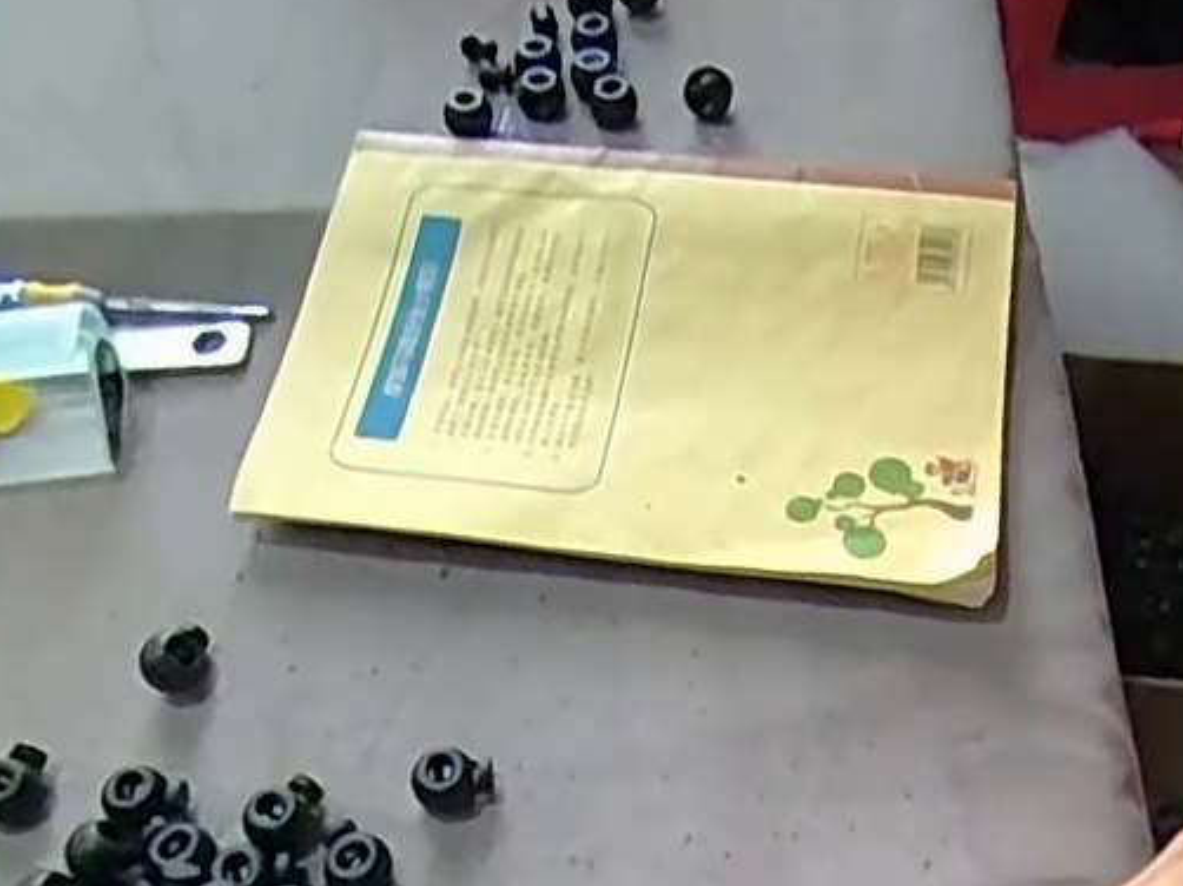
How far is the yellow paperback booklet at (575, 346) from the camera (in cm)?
39.2
